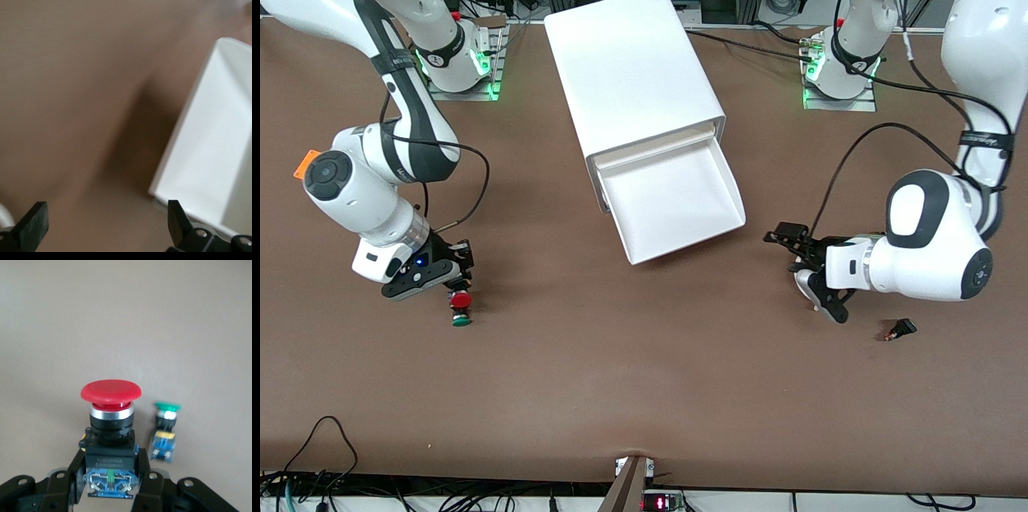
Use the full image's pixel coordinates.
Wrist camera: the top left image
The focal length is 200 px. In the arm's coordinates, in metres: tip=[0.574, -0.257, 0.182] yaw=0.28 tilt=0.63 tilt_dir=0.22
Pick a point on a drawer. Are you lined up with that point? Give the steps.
Drawer: at (225, 158)
Going straight down, the gripper lands at: (42, 156)
Offset right in the picture ≈ 0.283 m
Offset up in the picture ≈ -0.021 m
Picture right, in the arm's axes = (cos(yaw), sin(yaw)) = (cos(0.28), sin(0.28)) = (0.961, 0.276)
Picture up, in the arm's axes = (-sin(yaw), cos(yaw)) = (-0.276, 0.961)
Move = offset right × picture right + offset up × picture up = 0.283 × (0.961, 0.276) + (-0.021) × (-0.276, 0.961) = (0.278, 0.058) m
Goal = tip + move = (0.574, -0.257) + (0.278, 0.058) = (0.852, -0.199) m
Length of the move = √(0.278² + 0.058²) = 0.284 m
Lined up (within 0.02 m)? 0.284 ≥ 0.02, so no
